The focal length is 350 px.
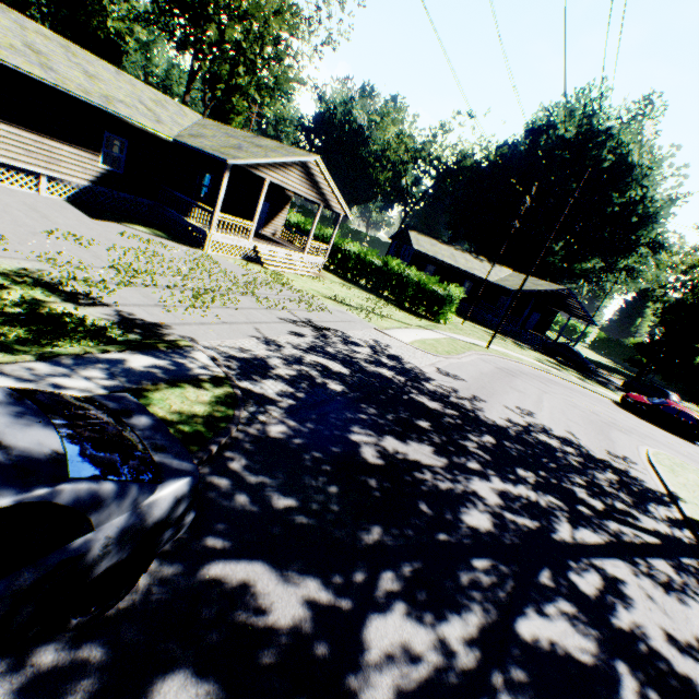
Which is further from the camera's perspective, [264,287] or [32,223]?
[264,287]

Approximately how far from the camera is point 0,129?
13664 mm

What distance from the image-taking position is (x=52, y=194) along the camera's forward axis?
54.0 ft

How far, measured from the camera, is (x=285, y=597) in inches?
154

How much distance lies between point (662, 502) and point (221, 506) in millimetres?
13343

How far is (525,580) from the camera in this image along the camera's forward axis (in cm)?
556

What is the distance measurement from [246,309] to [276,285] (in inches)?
210

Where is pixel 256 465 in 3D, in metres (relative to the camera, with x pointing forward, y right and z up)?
(5.54, -1.48, -1.84)

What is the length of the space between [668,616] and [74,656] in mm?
8774

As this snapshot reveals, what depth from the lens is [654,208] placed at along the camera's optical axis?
5253 cm

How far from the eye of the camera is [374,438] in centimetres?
768

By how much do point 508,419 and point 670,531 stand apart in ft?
15.8

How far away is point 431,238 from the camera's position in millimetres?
41750

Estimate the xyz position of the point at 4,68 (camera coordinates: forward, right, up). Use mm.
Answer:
(13023, -12840, 10480)

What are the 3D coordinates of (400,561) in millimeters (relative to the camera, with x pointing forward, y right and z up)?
(4926, 716, -2994)

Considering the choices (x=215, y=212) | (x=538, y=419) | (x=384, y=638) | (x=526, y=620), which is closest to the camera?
(x=384, y=638)

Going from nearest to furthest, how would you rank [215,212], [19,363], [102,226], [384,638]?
1. [384,638]
2. [19,363]
3. [102,226]
4. [215,212]

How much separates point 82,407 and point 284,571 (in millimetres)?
2875

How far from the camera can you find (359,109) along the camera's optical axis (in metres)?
63.1

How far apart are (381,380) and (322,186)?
52.7 feet

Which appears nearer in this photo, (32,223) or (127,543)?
(127,543)

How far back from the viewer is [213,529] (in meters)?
4.32

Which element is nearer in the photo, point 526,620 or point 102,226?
point 526,620
